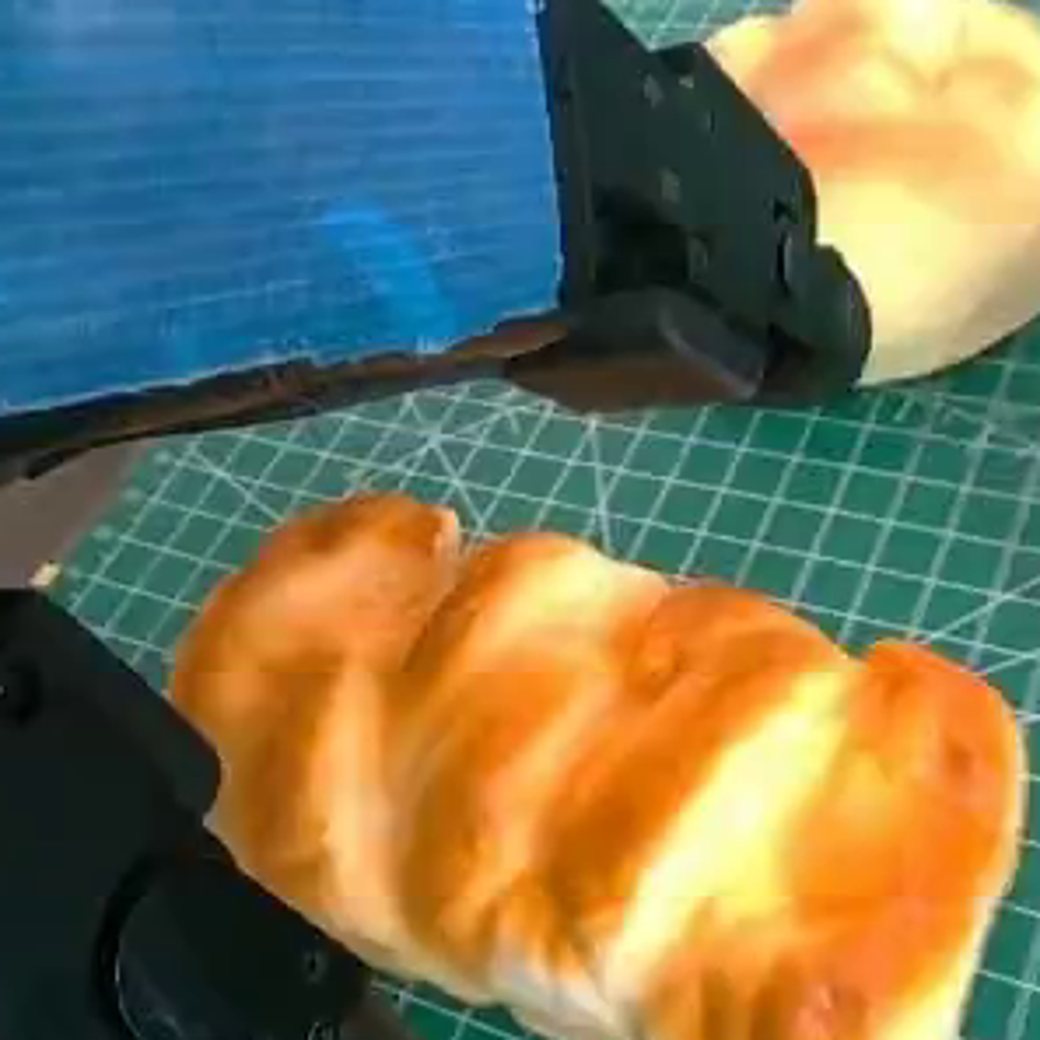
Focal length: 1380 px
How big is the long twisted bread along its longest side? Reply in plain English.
I'd put the long twisted bread at 105 millimeters.
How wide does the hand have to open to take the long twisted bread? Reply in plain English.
About 57 millimeters, judging by the image.
